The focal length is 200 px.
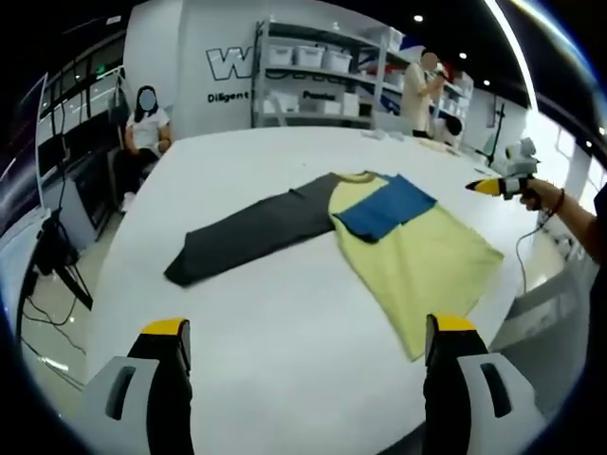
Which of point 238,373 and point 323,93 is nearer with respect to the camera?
point 238,373

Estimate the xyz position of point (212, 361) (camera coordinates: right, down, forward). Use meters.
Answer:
(-0.094, 0.133, 0.150)

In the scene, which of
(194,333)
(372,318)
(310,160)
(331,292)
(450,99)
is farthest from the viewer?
(450,99)

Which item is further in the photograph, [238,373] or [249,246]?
[249,246]

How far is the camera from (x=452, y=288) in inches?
9.37

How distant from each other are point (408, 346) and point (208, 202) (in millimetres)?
407

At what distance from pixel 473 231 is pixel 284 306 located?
1.498 ft

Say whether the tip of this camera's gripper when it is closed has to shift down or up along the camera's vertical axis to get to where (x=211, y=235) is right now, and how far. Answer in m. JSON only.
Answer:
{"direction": "up", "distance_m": 0.038}

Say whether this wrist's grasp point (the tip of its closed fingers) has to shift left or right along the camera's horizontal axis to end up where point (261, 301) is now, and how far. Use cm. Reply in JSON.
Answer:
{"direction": "left", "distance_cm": 5.1}

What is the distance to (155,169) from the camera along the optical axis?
1.668 ft

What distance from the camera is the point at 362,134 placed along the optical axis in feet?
3.441

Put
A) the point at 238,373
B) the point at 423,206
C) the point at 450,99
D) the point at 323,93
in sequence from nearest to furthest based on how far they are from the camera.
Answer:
the point at 238,373 → the point at 423,206 → the point at 323,93 → the point at 450,99

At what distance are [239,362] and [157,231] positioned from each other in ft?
0.879

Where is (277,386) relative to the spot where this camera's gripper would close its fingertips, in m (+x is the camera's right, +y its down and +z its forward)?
(-0.026, 0.096, 0.017)

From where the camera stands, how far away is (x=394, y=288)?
0.787 ft

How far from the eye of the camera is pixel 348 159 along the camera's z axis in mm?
624

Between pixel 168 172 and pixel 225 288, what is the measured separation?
0.472 meters

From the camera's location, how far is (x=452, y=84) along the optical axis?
105.83 inches

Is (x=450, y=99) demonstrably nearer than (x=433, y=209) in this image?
No

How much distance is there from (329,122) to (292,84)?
77.8 cm

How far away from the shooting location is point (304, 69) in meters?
1.627

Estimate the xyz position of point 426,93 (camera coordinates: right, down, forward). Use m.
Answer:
(1.056, -1.196, 1.274)

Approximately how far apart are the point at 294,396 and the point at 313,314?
0.314 ft

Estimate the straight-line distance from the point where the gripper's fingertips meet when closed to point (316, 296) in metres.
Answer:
0.109

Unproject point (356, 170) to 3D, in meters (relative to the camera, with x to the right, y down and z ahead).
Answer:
(0.138, -0.165, 0.556)

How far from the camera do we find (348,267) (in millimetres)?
267

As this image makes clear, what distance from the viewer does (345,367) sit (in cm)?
16.1
